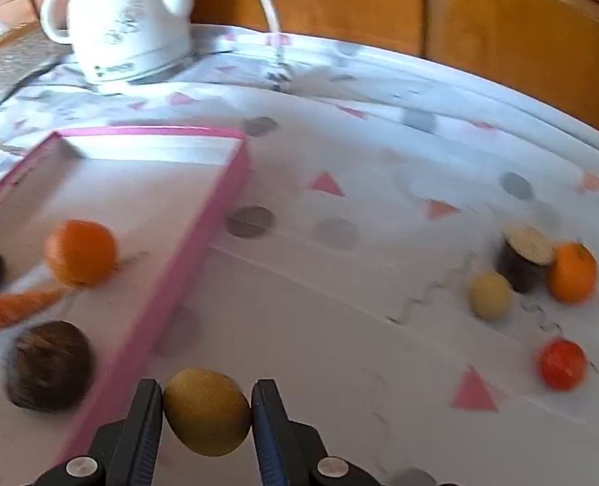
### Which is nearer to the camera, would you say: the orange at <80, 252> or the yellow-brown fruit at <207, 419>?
The nearer one is the yellow-brown fruit.

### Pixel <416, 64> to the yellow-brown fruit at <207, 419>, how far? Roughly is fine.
Roughly 42 cm in a straight line.

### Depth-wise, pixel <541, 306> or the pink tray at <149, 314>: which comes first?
The pink tray at <149, 314> is closest.

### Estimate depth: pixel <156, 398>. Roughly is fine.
Close to 10 cm.

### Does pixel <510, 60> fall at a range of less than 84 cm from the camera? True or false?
True.

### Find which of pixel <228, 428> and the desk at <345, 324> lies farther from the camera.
The desk at <345, 324> is deeper.

